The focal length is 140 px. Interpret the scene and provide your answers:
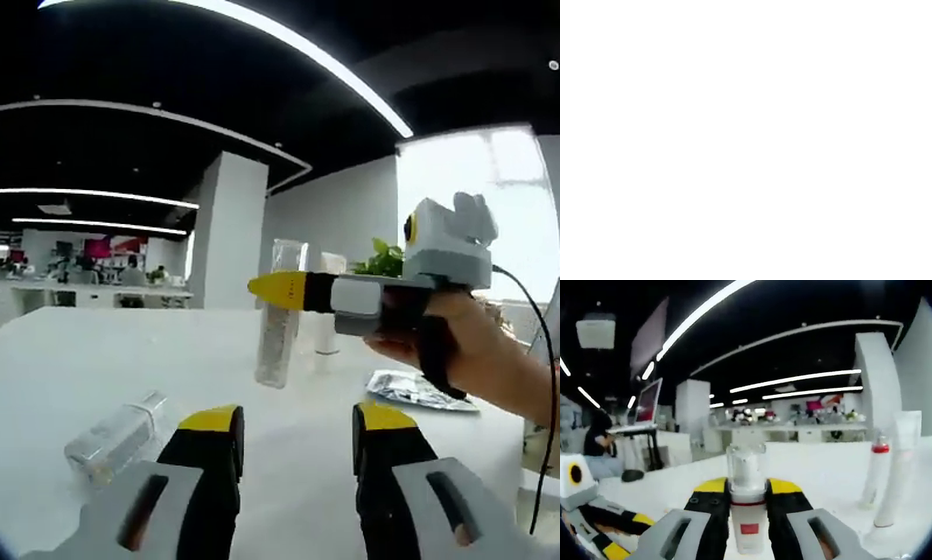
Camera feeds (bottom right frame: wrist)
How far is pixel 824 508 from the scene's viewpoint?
204mm

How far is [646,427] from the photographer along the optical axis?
0.52 meters

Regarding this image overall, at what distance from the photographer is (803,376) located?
4.32m

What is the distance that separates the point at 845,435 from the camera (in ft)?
10.45

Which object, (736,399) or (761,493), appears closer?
(761,493)

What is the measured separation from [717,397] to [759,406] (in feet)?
5.87

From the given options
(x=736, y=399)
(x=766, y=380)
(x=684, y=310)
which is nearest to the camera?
(x=684, y=310)

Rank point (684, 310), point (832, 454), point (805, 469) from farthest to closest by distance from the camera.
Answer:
point (684, 310) → point (832, 454) → point (805, 469)

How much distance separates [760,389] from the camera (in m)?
5.30

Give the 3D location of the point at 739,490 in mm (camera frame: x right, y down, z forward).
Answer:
(-5, 50, 88)

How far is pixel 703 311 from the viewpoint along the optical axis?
4.828ft

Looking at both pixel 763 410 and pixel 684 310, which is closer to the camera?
pixel 684 310

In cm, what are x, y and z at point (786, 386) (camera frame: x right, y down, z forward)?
(153.2, -127.0, 497.0)

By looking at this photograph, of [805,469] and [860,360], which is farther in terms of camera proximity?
[860,360]

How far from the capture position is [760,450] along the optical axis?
9.3 cm

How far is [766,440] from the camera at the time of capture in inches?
112.43

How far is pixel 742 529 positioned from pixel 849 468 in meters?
0.46

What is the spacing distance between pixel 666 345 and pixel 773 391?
4.05 metres

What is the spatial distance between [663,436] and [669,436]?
0.267ft

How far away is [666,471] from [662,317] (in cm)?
72.4

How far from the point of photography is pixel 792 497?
74mm

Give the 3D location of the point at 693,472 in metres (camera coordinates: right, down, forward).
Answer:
(-0.201, 0.200, 0.470)

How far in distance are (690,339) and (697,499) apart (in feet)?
11.30
